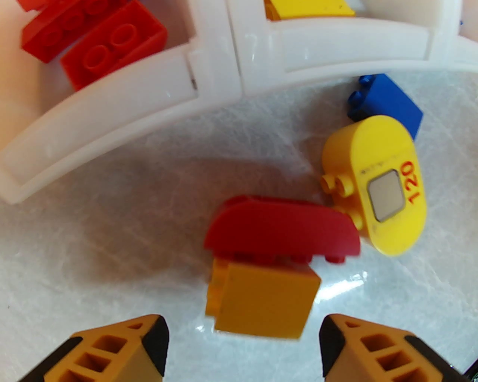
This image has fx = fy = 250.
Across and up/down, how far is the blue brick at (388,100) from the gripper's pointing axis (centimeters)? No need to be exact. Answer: 9 cm right, 8 cm up
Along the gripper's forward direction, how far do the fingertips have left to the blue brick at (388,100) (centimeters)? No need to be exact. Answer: ~5 cm
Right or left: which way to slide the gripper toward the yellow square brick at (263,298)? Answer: Right
